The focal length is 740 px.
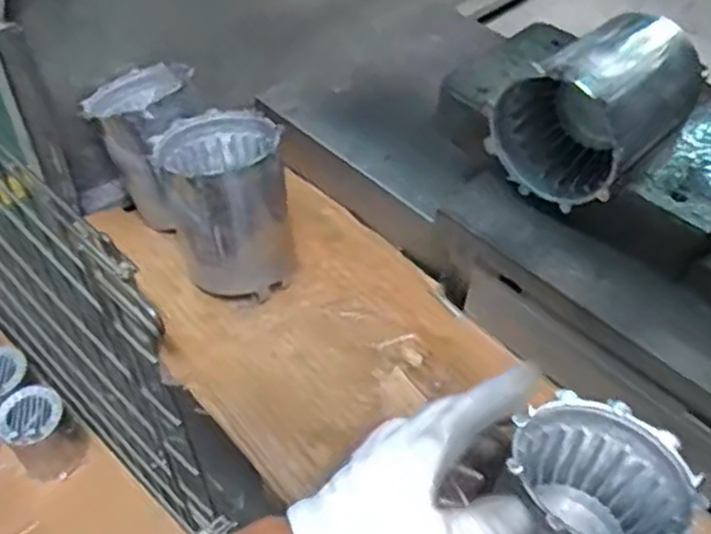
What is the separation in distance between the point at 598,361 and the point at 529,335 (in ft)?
0.176

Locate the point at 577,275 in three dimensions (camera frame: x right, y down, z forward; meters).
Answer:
(0.147, 0.005, 0.492)

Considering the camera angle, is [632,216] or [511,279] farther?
[632,216]

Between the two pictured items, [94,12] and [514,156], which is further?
[94,12]

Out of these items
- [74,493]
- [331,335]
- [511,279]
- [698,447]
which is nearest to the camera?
[698,447]

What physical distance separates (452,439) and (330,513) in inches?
3.05

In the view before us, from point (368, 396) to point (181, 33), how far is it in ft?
1.331

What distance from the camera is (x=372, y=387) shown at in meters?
0.538

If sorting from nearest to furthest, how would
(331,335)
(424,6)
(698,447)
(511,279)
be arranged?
(698,447) < (511,279) < (331,335) < (424,6)

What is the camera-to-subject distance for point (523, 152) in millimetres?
518

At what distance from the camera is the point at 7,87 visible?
0.553 m

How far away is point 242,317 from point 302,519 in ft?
0.692

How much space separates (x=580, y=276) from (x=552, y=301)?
0.025 m

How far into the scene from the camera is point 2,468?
1027 mm

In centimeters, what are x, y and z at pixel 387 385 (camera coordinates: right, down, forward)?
(2.3, 8.7, 53.9)

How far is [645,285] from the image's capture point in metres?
0.483

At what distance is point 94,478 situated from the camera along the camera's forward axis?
103.0 centimetres

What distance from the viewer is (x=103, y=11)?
604 millimetres

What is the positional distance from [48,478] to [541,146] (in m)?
0.847

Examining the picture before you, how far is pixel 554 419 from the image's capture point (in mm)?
411

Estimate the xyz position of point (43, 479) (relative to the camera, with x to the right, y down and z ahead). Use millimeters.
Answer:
(-439, 299, 1023)

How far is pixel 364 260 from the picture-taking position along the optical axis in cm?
61.3
